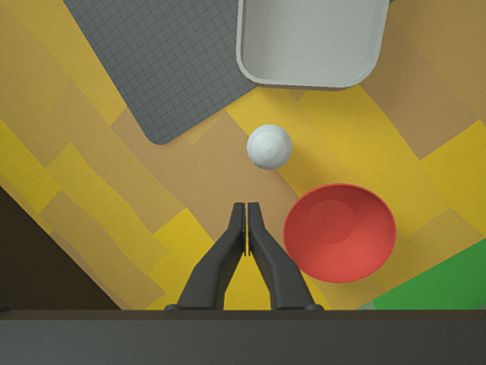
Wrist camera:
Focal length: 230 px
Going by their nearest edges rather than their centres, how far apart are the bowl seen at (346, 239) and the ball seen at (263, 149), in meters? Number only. 0.03
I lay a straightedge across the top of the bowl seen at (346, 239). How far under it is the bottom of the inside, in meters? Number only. 0.03
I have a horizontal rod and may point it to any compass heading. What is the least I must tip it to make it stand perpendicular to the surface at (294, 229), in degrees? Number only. 42
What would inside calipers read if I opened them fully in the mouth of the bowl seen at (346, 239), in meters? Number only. 0.10
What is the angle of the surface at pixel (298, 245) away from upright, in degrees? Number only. 41
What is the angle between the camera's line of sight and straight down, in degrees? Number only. 16
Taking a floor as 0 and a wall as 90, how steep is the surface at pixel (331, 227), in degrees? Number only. 0
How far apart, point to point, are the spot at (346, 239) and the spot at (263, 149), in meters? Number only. 0.14
